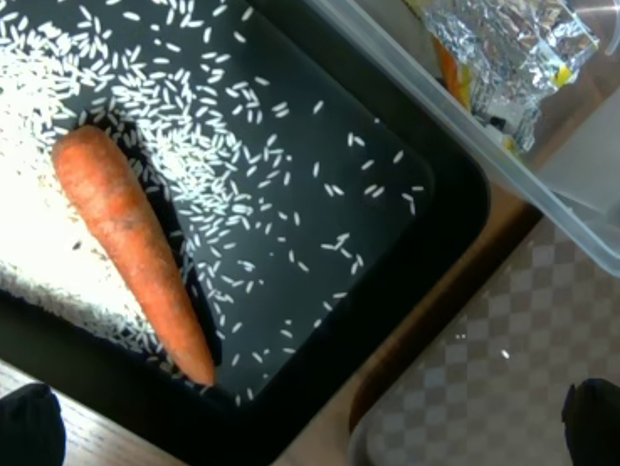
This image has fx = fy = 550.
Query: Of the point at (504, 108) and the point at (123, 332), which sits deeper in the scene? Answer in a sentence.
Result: The farther one is the point at (123, 332).
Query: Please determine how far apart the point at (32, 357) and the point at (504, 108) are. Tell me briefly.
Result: Estimated: 22.6 cm.
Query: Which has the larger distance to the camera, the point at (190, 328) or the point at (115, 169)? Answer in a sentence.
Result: The point at (190, 328), it's more distant.
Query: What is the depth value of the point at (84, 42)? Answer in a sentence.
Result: The camera is 22.6 cm from the point at (84, 42).
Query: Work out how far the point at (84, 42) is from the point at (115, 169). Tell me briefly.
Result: Roughly 5.5 cm in a straight line.
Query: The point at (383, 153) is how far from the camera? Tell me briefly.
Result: Roughly 26.1 cm.
